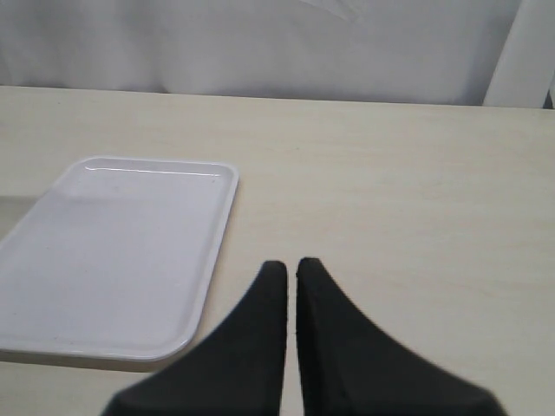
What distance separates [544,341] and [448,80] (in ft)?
1.493

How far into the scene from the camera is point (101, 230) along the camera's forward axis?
425 millimetres

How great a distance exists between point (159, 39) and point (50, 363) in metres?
0.517

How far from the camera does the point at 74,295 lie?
35.8 cm

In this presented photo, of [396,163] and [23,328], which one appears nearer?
[23,328]

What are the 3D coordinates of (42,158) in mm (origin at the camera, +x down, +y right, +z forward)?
(-41, -290, 536)

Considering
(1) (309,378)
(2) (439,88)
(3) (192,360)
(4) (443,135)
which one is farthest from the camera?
(2) (439,88)

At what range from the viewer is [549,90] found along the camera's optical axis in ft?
2.193

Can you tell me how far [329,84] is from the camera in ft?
2.334

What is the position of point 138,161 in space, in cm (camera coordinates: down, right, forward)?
(-3.5, -16.6, 51.6)

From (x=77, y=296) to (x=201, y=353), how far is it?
1.091ft

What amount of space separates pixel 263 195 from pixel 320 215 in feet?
0.234

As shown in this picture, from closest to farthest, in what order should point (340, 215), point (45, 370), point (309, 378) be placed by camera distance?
1. point (309, 378)
2. point (45, 370)
3. point (340, 215)

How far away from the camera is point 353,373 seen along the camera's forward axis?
0.062 meters

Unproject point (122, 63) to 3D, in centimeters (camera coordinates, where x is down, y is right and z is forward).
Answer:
(-20.8, -25.1, 70.4)

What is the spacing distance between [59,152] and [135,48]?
0.231 m

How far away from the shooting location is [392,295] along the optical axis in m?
0.369

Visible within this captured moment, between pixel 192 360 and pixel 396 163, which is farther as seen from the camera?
pixel 396 163

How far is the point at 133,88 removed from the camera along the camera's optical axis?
72.9 centimetres

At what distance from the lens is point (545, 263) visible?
0.406m

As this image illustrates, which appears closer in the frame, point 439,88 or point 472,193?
point 472,193

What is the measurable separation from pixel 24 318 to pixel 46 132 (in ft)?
1.099

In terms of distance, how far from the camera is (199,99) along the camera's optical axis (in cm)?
70.3
